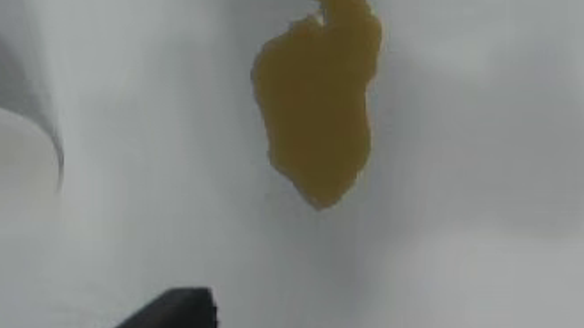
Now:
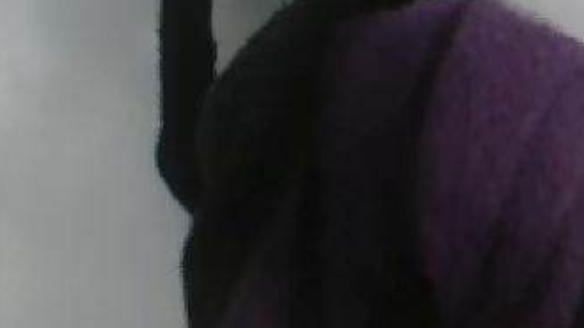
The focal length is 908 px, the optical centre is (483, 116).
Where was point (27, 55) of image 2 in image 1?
[86, 51]
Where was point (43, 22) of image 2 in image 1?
[91, 37]
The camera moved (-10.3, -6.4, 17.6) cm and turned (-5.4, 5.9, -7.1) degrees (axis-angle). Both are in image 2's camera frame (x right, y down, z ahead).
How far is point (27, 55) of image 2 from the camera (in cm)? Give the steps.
Same point in image 1: (86, 51)
Lens distortion: small
With the camera's turn undone = (86, 51) rotated by (5.4, -5.9, 7.1) degrees = (-20, -100)
Shift in y = -100 - 55 = -155 px
Pixels from centre = -100 - 116 = -216 px
Depth = (focal length * move down - pixels from centre * move ahead) / shift = (908 * (-6.4) - (-216) * 17.6) / (-155) = (-5811.2 - (-3801.6)) / (-155) = -2009.6 / (-155) = 13.0 cm
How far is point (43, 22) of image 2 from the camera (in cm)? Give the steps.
Same point in image 1: (91, 37)
Lens distortion: small
With the camera's turn undone = (91, 37) rotated by (5.4, -5.9, 7.1) degrees = (-13, -114)
Shift in y = -114 - 22 = -136 px
Pixels from centre = -114 - 116 = -230 px
Depth = (focal length * move down - pixels from centre * move ahead) / shift = (908 * (-6.4) - (-230) * 17.6) / (-136) = (-5811.2 - (-4048)) / (-136) = -1763.2 / (-136) = 13.0 cm
